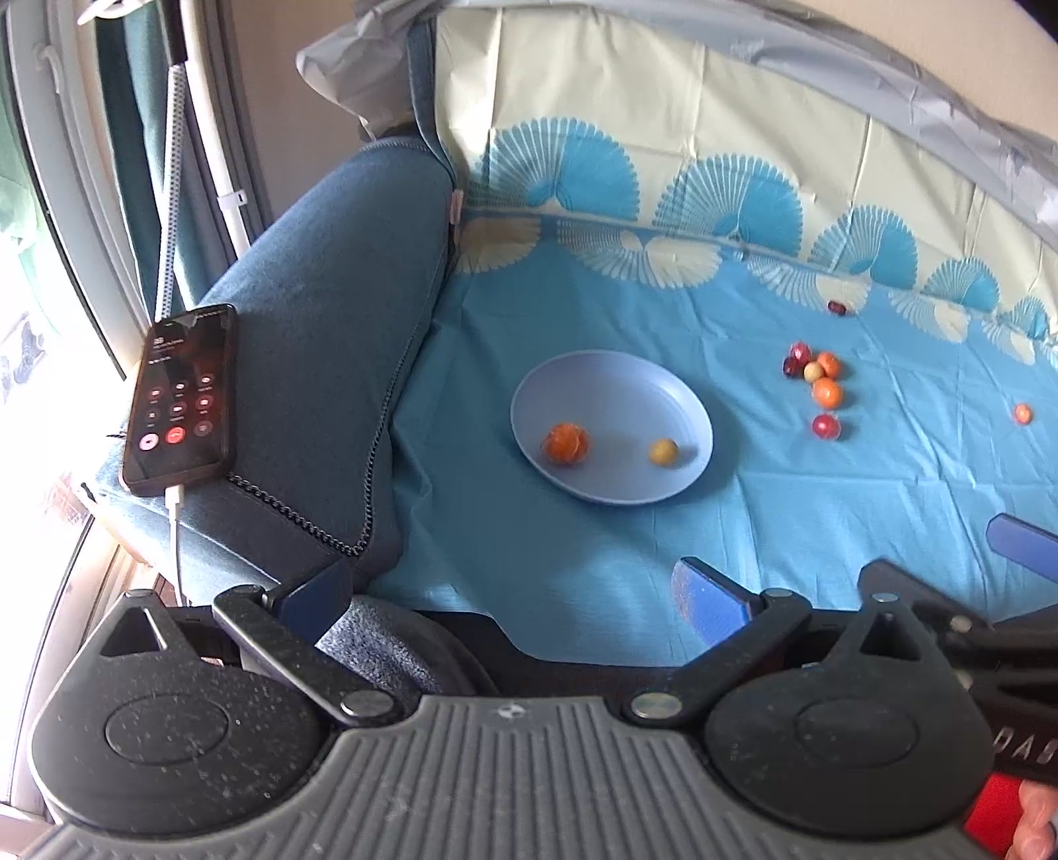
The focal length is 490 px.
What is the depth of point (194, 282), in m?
0.754
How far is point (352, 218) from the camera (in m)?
0.476
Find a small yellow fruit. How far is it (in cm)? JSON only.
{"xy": [662, 451], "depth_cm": 45.2}
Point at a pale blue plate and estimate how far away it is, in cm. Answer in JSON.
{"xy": [688, 422], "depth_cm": 48.4}
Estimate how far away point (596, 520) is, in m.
0.418
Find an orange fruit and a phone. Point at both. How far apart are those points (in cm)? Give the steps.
Orange fruit: pixel (565, 445), depth ≈ 43.9 cm
Phone: pixel (179, 389), depth ≈ 27.1 cm
Gap across the image ≈ 27.1 cm
Depth gap = 43.9 − 27.1 = 16.8 cm
Distance = √(gap across the image² + depth gap²) = √(27.1² + 16.8²) = 31.9 cm
